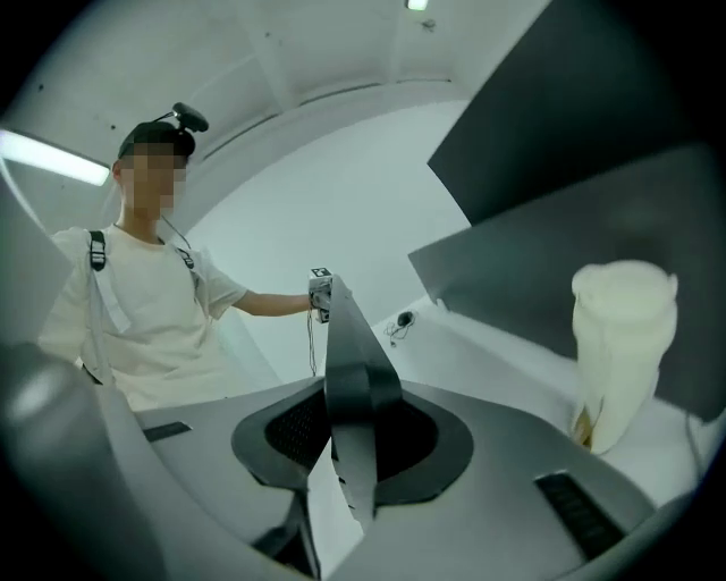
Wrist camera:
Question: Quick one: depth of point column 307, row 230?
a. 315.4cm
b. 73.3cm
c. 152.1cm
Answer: c.

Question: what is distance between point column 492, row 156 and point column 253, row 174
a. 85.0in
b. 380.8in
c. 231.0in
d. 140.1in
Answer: a.

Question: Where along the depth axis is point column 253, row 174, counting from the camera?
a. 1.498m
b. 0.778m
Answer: a.

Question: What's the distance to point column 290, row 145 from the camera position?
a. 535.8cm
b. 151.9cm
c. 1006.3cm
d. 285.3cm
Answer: b.

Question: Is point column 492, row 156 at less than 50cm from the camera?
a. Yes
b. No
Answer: a.

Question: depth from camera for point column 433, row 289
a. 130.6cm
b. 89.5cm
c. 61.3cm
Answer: c.

